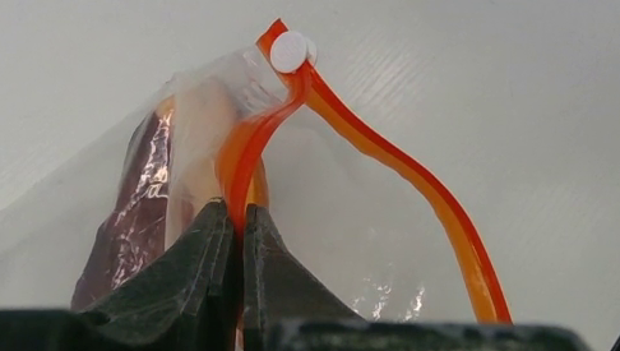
(1) From where this photo was taken, how far away is the spot at pixel [222, 4] (centimetres)? Return JSON.
Solution: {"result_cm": 37.6}
(2) Need depth of the spot at pixel [397, 149] from the camera. Give it in centimetres. Return JSON.
Solution: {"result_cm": 35.6}
(3) The spot at pixel [259, 296] vs the spot at pixel [394, 109], which is nearer the lens? Return JSON.
Solution: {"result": "spot at pixel [259, 296]"}
(4) farther from camera: the spot at pixel [569, 83] than the spot at pixel [31, 110]? Return JSON.
Solution: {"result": true}
(5) Camera distance of the spot at pixel [125, 89] (centimetres)? Return JSON.
Solution: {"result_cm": 34.6}
